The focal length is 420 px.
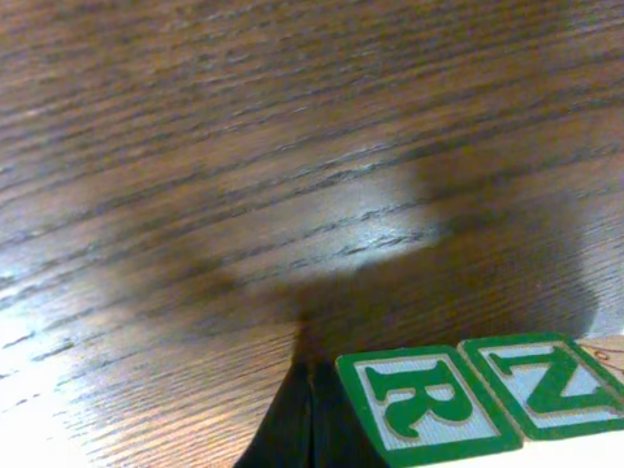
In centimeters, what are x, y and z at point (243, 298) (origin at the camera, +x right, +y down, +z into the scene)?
(-1.3, 1.3, 8.3)

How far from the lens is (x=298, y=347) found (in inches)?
3.67

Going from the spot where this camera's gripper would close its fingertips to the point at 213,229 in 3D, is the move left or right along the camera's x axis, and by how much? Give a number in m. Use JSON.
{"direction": "left", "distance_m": 0.017}

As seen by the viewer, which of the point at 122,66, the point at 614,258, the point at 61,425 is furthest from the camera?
the point at 614,258

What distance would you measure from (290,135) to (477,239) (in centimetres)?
5.1

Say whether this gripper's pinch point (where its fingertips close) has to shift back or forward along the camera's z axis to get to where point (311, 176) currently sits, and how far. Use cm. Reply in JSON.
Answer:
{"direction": "back", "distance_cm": 1.8}

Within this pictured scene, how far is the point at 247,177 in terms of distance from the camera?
7.3 cm

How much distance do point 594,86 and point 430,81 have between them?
0.131 feet

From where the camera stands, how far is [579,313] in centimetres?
12.0

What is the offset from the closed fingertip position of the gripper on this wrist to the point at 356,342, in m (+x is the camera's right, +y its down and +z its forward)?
(0.010, -0.009, 0.003)

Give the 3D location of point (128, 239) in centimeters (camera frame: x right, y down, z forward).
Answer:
(-3.1, 0.1, 7.2)

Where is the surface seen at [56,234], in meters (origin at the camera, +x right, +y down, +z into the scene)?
(-0.041, 0.000, 0.068)

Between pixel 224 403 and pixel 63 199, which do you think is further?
pixel 224 403

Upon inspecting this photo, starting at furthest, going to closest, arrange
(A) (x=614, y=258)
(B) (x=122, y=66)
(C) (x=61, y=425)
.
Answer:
(A) (x=614, y=258)
(C) (x=61, y=425)
(B) (x=122, y=66)

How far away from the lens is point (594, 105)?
9.0cm

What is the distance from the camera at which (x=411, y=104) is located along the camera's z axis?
0.077 meters

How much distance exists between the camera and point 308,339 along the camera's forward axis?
9.3cm

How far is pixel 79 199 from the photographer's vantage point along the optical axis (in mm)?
67

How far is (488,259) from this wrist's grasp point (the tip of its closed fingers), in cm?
5.1

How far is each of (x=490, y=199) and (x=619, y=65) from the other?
0.038 metres

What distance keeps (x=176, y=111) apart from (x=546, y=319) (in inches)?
4.30

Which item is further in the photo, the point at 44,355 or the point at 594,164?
the point at 594,164

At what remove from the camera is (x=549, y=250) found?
105mm

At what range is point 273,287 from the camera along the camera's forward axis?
3.32 inches

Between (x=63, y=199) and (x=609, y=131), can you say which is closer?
(x=63, y=199)

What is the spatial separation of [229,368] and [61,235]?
0.139ft
